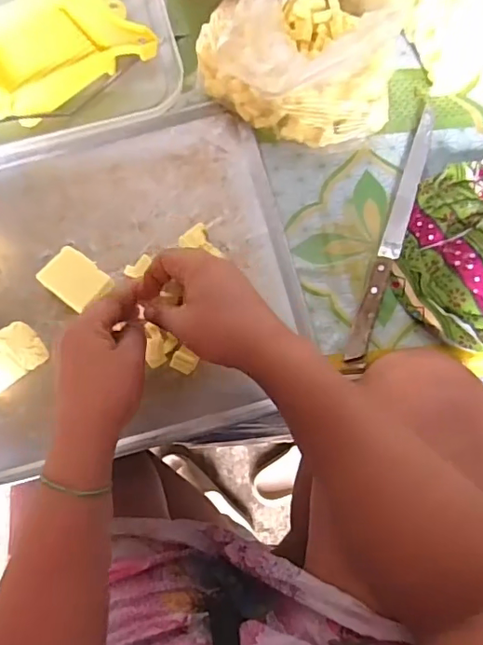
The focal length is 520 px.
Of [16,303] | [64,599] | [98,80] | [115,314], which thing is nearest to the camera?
[64,599]

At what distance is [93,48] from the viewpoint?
22.62 inches

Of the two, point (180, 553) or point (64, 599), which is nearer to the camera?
point (64, 599)

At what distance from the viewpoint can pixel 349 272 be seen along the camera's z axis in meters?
0.499

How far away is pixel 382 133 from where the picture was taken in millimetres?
558

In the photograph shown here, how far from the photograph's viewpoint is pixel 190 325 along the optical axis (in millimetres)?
383

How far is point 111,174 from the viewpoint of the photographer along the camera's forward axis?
55.0cm

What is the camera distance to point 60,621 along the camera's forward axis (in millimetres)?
329

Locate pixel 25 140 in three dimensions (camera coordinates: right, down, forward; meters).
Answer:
(-0.221, -0.183, 0.571)

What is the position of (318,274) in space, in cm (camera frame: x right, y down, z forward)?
(7.5, -4.4, 50.5)

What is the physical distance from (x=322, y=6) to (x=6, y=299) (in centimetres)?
42.9

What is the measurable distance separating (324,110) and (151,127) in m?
0.177

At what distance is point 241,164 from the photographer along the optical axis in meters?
0.546

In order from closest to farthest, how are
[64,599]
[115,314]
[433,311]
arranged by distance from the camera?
[64,599] → [115,314] → [433,311]

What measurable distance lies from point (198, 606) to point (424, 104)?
54.1 cm

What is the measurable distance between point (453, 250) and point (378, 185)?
101 millimetres

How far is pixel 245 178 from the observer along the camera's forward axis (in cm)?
54.0

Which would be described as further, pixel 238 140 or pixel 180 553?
pixel 238 140

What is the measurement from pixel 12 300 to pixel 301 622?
15.84 inches

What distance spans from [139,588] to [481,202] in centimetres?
48.5

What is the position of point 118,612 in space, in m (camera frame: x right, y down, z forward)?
(-0.110, 0.258, 0.439)

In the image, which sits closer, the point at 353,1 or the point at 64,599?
the point at 64,599

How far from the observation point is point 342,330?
48.3 centimetres
